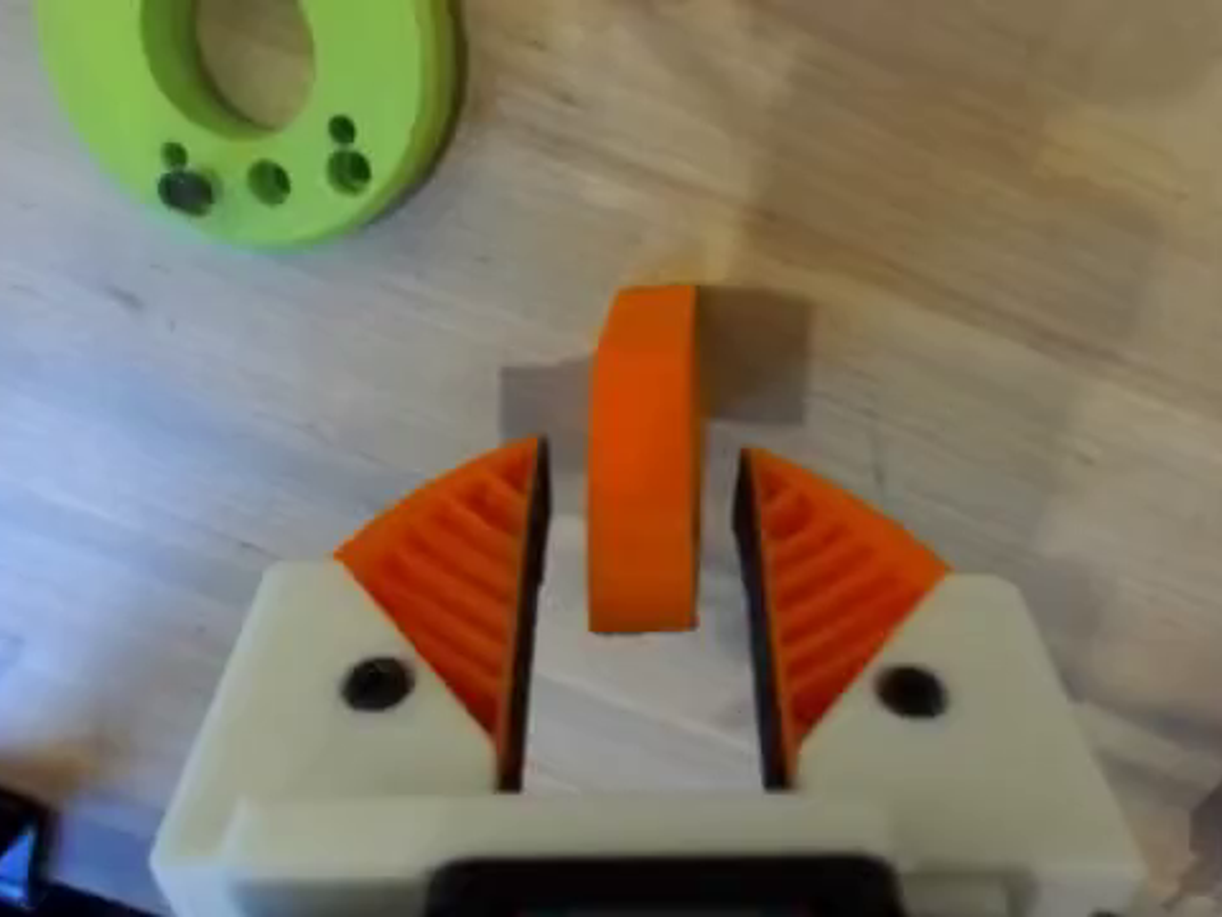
Given the small orange plastic wedge located at column 645, row 378 and the green disc located at column 288, row 187, return the one closer to the camera. Return JSON.
=> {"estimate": "small orange plastic wedge"}
Width of the small orange plastic wedge located at column 645, row 378 please. [inches] Return JSON.
=> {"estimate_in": 0.9}
Can you measure the small orange plastic wedge located at column 645, row 378 to the green disc located at column 288, row 187 in inches? Return JSON.
=> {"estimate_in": 3.9}
